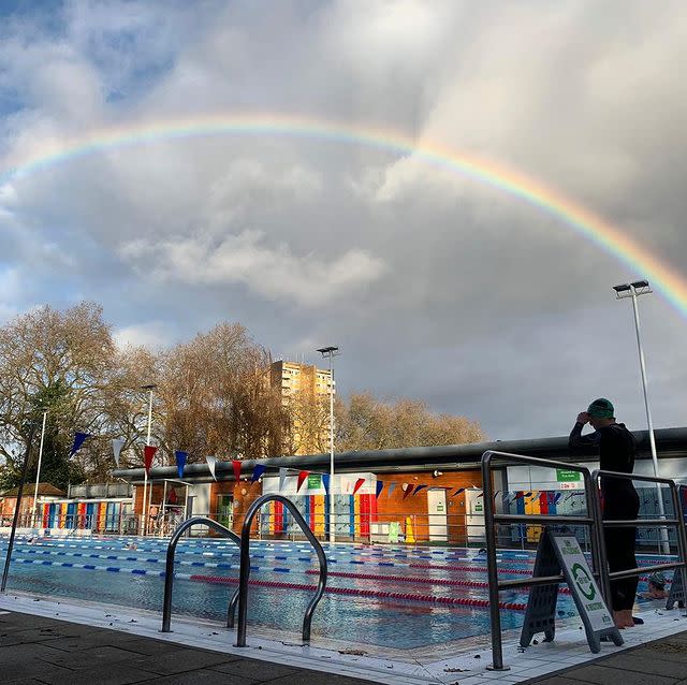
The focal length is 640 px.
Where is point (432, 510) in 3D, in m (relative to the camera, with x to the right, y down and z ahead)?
(3.89, 7.38, 28.12)

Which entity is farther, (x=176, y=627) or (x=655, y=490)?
(x=655, y=490)

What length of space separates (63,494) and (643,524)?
44461 millimetres

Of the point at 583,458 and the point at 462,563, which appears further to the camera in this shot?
the point at 583,458

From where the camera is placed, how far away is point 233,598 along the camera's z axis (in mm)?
5676

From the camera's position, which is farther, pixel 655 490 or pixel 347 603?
pixel 655 490

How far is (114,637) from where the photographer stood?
493 cm

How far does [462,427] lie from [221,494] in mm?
38173

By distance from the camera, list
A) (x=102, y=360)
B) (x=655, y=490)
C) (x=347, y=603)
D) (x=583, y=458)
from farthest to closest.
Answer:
(x=102, y=360)
(x=583, y=458)
(x=655, y=490)
(x=347, y=603)

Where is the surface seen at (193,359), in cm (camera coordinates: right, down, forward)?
(-946, 105, 4044)

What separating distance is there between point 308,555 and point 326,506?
11160 mm

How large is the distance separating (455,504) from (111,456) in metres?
28.0

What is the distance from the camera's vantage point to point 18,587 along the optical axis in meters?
9.98

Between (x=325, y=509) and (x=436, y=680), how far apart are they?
25830 millimetres

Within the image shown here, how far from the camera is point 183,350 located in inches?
1644

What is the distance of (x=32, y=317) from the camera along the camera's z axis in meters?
42.0

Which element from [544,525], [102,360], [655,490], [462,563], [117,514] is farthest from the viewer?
[102,360]

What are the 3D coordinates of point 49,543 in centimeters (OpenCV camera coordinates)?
(-1141, 782, 2486)

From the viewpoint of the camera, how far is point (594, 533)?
5.09m

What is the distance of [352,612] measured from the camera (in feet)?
24.5

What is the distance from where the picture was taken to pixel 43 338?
139 feet

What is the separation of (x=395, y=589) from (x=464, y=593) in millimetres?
1117

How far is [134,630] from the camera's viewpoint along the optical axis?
5.23 metres
